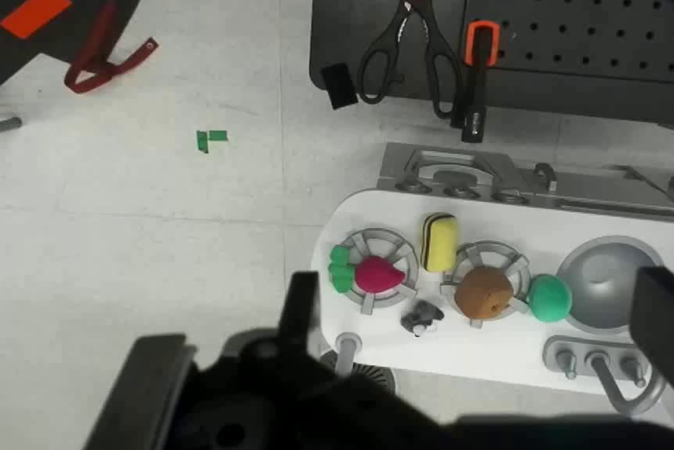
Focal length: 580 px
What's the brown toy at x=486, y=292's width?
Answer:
8.4 centimetres wide.
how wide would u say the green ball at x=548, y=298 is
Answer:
I'd put it at 6.3 centimetres.
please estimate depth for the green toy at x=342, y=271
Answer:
The green toy at x=342, y=271 sits about 87.3 centimetres away.
